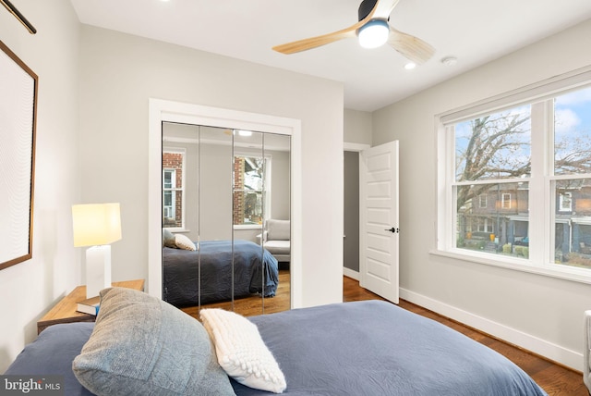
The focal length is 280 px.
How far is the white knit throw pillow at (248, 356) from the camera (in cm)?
96.7
